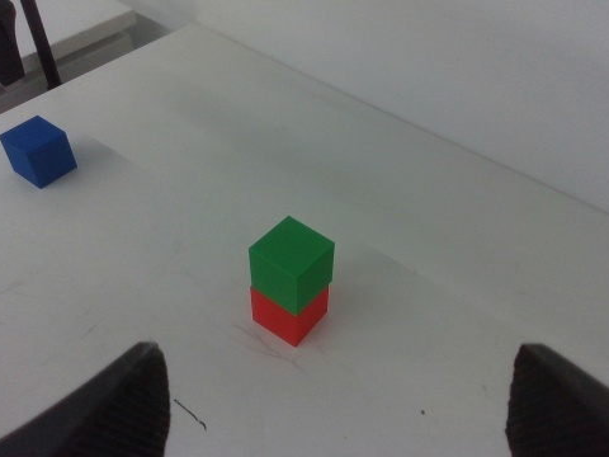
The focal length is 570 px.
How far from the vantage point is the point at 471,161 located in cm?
69.5

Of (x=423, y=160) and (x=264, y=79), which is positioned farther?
(x=264, y=79)

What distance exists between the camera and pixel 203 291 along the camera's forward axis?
1.819 ft

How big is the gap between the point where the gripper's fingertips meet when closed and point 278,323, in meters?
0.39

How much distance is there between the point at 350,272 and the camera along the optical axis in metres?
0.58

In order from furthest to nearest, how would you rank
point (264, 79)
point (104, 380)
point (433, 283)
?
1. point (264, 79)
2. point (433, 283)
3. point (104, 380)

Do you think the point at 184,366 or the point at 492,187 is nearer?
the point at 184,366

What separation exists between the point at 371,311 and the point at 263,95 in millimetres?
366

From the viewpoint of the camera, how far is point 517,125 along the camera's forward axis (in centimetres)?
65.4

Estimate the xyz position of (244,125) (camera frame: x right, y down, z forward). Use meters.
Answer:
(-0.077, -0.132, 0.731)

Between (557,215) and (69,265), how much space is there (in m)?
0.52

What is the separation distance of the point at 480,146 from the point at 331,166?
0.19 meters

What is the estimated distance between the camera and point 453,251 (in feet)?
1.97

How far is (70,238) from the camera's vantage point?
23.44 inches

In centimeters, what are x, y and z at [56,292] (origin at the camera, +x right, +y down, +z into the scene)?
(-23.5, 6.1, 54.9)

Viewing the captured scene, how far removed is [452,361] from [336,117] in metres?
0.36

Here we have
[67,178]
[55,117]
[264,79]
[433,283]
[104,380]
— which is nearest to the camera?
[104,380]

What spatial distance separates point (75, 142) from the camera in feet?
2.28

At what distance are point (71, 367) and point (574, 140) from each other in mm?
551

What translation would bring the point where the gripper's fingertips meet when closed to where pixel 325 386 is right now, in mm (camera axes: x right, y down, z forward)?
(10, 104, 373)

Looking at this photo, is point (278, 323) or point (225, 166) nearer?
point (278, 323)

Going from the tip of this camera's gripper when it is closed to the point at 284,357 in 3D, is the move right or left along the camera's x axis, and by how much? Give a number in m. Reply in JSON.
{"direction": "left", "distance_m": 0.026}

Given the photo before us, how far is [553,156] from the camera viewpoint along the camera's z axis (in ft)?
2.12

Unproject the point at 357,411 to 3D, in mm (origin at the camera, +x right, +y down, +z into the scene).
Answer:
(44, 152, 477)

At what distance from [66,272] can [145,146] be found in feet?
0.65

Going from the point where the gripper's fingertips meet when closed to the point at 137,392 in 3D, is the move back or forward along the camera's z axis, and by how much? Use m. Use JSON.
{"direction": "back", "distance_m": 0.023}

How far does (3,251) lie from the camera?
1.906ft
